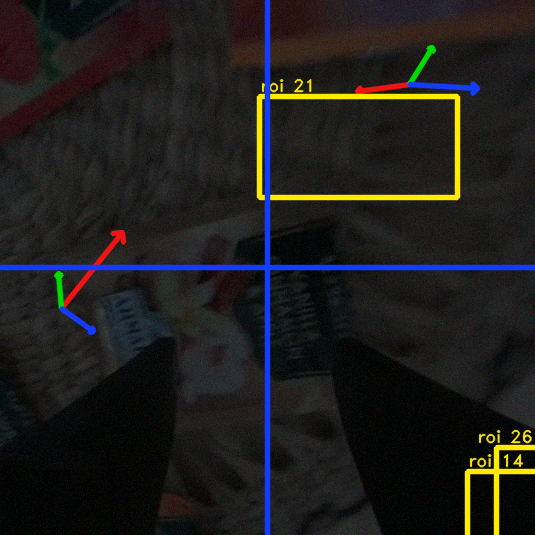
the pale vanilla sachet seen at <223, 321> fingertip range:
2.7 centimeters
